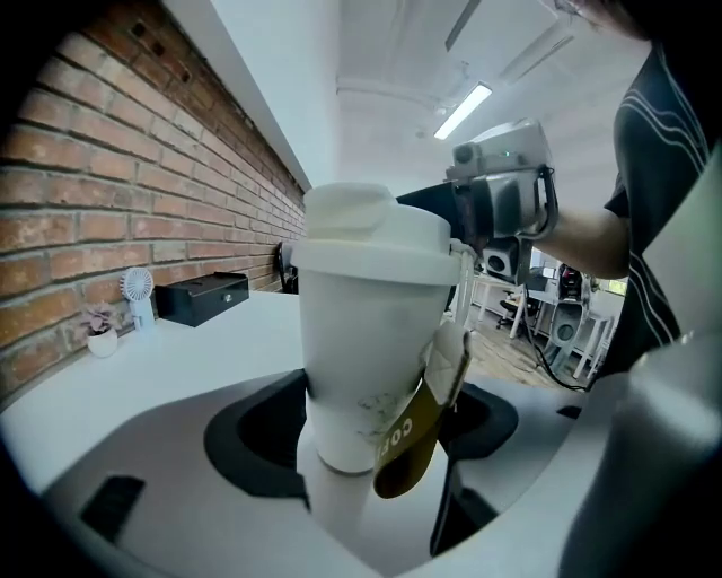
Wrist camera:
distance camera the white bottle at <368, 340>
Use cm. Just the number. 6.5
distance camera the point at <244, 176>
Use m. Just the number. 0.544
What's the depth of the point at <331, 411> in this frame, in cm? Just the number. 8.3
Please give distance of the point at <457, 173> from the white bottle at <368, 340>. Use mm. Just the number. 176
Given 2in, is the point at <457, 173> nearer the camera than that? no
